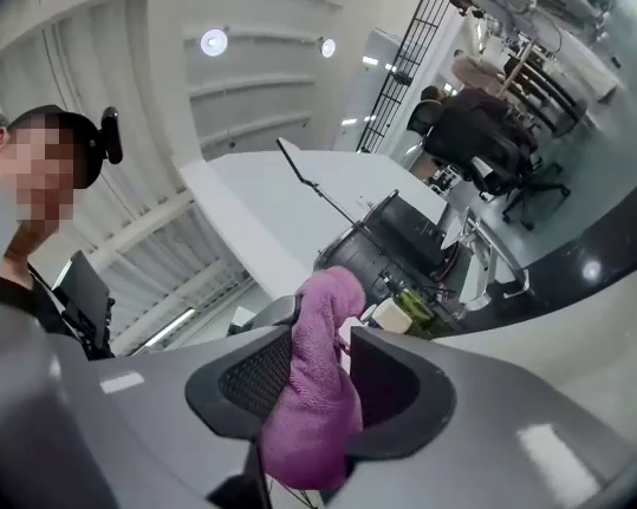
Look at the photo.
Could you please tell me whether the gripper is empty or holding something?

It's holding something.

I want to know how far the surface at (470, 158) is from the camera. I need it in centimetres.

Roughly 90.5cm

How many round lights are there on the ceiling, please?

Two round lights.

Which one is closer to the lens, the surface at (413, 248) or the surface at (188, 276), in this image?

The surface at (413, 248)

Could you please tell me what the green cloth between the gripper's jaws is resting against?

The cloth there is actually purple, not green.

If I'm looking through this camera, how far away is the spot at pixel (320, 333), in centimetres?

Roughly 10.1cm

